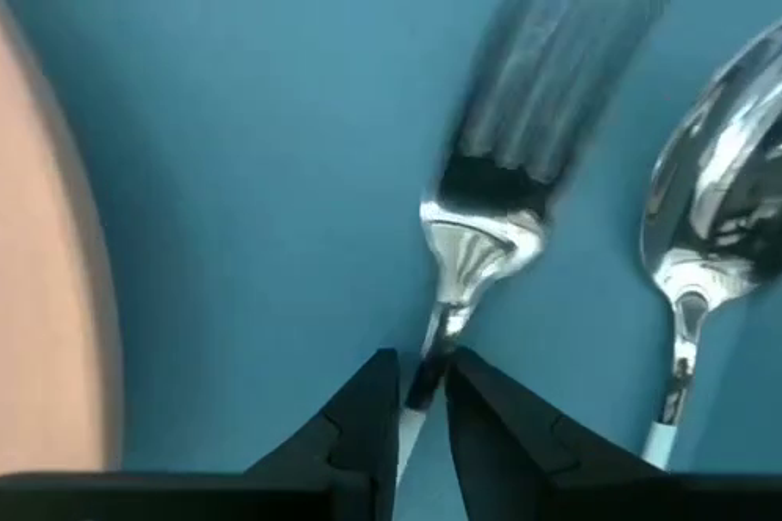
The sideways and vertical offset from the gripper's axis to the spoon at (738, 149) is 5 cm right and 5 cm up.
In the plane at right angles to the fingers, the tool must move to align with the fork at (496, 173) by 1 cm right and 4 cm up.
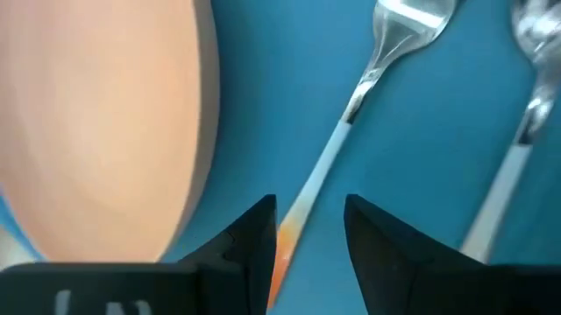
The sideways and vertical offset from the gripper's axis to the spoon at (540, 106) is 7 cm right and 4 cm up.
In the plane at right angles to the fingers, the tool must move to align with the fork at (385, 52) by 3 cm right and 6 cm up.
